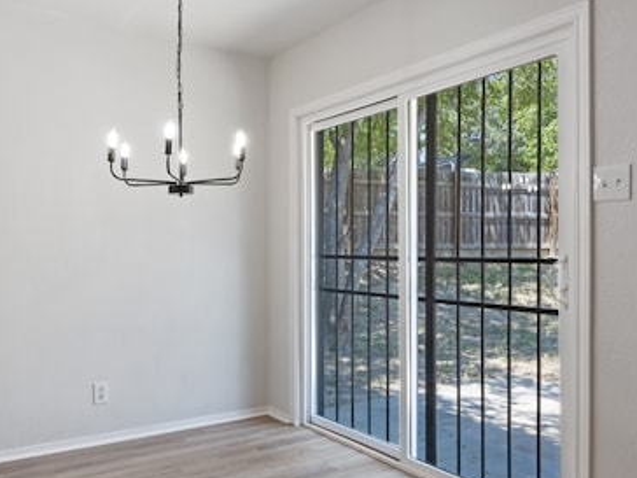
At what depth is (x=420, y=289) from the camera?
3269 mm

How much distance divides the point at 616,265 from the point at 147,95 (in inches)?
113

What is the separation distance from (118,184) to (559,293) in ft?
8.52

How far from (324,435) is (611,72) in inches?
103

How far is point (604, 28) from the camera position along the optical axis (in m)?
2.43

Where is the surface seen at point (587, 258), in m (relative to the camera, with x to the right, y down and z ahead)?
(1.05, 0.08, 2.44)

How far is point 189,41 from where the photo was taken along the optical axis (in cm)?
398

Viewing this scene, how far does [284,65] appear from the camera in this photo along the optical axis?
4272 millimetres

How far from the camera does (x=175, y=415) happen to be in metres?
3.89

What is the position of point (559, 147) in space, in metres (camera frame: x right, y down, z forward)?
(1.00, -0.38, 2.60)

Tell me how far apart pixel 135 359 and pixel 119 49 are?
78.3 inches

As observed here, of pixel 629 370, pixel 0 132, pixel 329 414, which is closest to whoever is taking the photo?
pixel 629 370

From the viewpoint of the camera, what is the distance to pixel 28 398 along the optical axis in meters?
3.35

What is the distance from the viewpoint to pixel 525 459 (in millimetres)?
2803

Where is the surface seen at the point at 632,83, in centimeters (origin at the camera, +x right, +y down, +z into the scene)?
(115, -57, 234)

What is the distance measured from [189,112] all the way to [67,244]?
1.22 m

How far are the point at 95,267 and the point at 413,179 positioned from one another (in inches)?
78.4

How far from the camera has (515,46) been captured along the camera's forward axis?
2.78m

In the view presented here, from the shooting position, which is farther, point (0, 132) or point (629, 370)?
point (0, 132)

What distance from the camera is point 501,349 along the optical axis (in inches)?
114

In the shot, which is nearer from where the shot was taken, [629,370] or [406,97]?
[629,370]

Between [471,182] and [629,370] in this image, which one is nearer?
[629,370]

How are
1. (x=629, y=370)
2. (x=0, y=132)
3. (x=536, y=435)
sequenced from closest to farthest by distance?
(x=629, y=370), (x=536, y=435), (x=0, y=132)
